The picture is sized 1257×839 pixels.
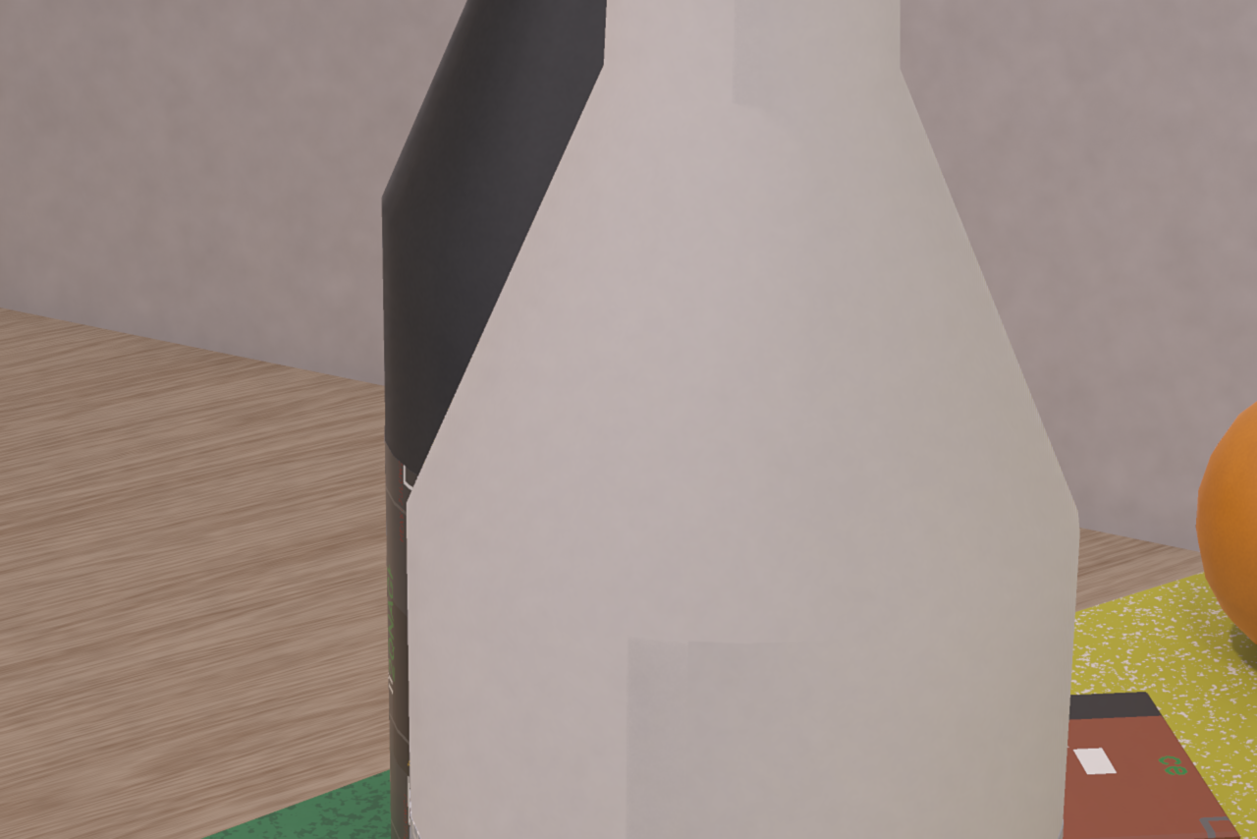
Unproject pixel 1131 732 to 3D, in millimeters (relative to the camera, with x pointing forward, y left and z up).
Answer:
(702, -105, -65)

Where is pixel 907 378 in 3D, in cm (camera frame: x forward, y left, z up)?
(35.1, -2.9, 0.4)

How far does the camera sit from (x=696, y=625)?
345 millimetres

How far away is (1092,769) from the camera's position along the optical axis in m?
0.685

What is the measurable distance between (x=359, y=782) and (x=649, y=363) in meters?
0.319

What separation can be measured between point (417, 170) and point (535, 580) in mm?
142

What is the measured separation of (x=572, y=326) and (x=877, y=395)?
1.30 inches

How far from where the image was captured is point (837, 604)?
346mm

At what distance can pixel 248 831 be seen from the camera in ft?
2.075

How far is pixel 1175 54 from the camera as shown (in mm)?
3012

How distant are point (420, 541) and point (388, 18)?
309.6cm

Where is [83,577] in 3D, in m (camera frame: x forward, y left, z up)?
(3.061, 0.496, -0.144)

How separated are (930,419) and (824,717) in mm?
33

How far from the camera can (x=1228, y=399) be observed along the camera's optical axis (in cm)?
308.5

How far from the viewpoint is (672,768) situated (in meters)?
0.350

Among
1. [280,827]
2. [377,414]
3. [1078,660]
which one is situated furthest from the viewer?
[377,414]

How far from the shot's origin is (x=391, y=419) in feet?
1.633

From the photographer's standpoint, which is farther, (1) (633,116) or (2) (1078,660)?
(2) (1078,660)

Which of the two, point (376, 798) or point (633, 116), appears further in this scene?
point (376, 798)

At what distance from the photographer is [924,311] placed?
0.353 m

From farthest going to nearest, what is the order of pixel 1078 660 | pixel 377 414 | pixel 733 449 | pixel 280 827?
pixel 377 414
pixel 1078 660
pixel 280 827
pixel 733 449

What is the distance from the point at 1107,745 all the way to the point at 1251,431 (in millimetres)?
114

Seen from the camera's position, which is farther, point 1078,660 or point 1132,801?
point 1078,660
